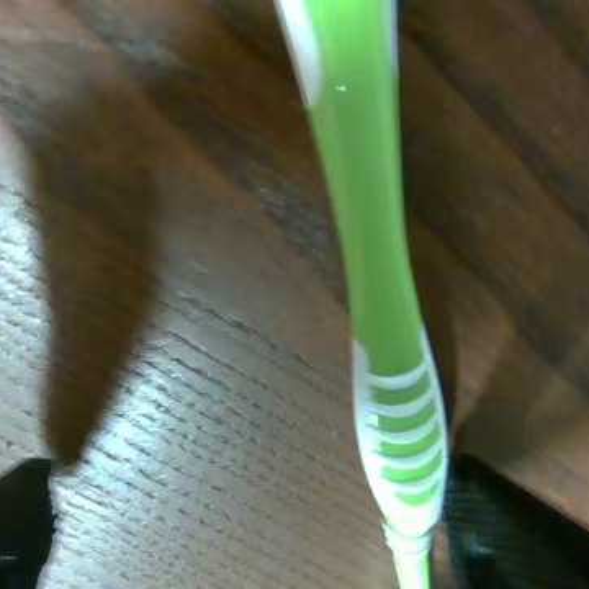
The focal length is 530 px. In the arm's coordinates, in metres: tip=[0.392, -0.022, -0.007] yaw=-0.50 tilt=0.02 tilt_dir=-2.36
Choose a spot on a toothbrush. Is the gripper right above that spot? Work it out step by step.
Toothbrush: at (341, 31)
Going straight down, the gripper lands at: (232, 467)
Error right in the picture ~ 0.012 m
Error up in the picture ~ 0.072 m
Picture right, in the arm's axes = (cos(yaw), sin(yaw)) = (cos(-0.50), sin(-0.50)) = (0.878, -0.479)
Picture up, in the arm's axes = (-sin(yaw), cos(yaw)) = (0.479, 0.878)
Move = error right * picture right + error up * picture up = 0.012 * (0.878, -0.479) + 0.072 * (0.479, 0.878) = (0.045, 0.057) m
Target = tip + move = (0.392, -0.022) + (0.045, 0.057) = (0.437, 0.035) m
Length of the move = sqrt(0.045**2 + 0.057**2) = 0.073 m
Lined up (within 0.02 m)? 0.073 >= 0.02, so no
